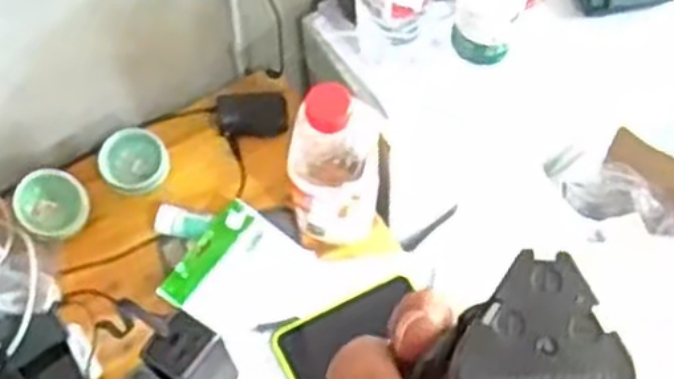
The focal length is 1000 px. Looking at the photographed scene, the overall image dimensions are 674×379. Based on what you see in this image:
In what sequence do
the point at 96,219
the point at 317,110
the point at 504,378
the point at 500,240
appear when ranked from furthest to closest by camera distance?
the point at 500,240 > the point at 96,219 > the point at 317,110 > the point at 504,378

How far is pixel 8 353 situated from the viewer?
2.992ft

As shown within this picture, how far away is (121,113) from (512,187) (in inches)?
18.07

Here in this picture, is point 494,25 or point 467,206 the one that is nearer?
point 494,25

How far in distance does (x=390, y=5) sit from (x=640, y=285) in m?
0.499

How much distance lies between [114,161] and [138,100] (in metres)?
0.066

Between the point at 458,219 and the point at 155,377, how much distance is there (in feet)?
1.555

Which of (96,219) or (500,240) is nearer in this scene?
(96,219)

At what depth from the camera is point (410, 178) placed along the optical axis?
3.740 feet

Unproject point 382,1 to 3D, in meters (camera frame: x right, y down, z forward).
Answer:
(0.041, -0.165, 0.879)

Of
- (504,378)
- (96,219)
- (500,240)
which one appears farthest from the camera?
(500,240)

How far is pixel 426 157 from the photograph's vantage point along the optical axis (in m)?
1.147

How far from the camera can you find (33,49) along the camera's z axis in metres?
0.898

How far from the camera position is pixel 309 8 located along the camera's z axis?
104.6 cm

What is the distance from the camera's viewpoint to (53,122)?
0.989 m

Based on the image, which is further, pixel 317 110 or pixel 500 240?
pixel 500 240

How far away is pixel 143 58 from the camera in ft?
3.212

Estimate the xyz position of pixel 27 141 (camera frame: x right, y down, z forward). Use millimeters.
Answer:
(-296, -46, 995)

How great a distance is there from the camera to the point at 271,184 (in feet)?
3.349

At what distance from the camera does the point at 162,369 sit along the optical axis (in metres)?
0.823

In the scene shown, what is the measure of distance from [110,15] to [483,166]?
477mm

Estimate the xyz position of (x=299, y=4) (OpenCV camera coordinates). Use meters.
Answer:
(-0.038, -0.190, 1.037)

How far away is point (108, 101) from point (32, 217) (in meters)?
0.133
